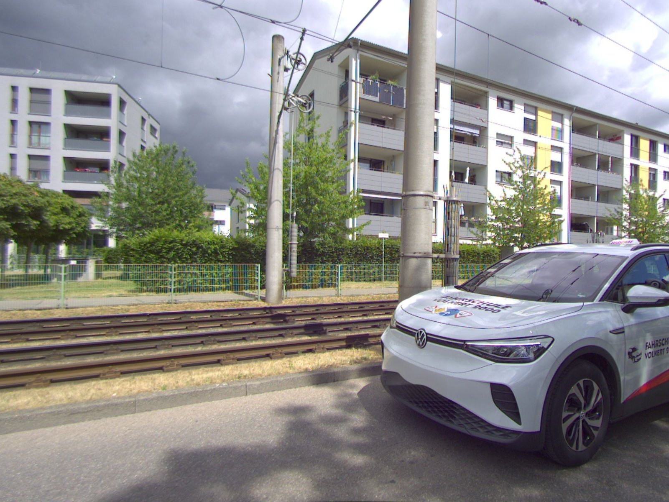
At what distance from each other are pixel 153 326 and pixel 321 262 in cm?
872

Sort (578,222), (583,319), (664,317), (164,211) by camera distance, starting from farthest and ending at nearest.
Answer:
(578,222) > (164,211) > (664,317) > (583,319)

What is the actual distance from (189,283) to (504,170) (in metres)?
25.5

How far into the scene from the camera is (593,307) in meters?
3.04

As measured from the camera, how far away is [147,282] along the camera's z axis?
1428 centimetres

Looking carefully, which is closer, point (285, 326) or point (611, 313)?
point (611, 313)

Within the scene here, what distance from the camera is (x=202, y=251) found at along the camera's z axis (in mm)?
14703

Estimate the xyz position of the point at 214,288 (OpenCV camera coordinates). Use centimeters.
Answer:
(-353, 106, 1243)

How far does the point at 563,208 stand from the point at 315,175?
26.8 metres

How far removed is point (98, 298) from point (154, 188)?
10.2m

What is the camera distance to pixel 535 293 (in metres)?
3.35

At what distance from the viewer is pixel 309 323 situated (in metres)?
8.62

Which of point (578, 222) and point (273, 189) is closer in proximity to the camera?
point (273, 189)

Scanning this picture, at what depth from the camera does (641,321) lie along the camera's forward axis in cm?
319

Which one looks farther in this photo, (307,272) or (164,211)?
(164,211)

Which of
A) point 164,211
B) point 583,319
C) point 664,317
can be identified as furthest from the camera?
point 164,211

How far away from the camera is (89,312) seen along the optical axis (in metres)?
9.67

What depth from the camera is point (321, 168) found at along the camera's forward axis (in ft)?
53.6

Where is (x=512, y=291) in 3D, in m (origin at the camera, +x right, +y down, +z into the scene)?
(1.57, 0.34, 3.52)

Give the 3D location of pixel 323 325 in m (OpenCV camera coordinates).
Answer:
(-0.23, 1.49, 8.62)

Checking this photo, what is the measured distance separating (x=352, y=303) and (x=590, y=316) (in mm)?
9990

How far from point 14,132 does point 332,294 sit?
37.5 m

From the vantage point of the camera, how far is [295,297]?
13.2m
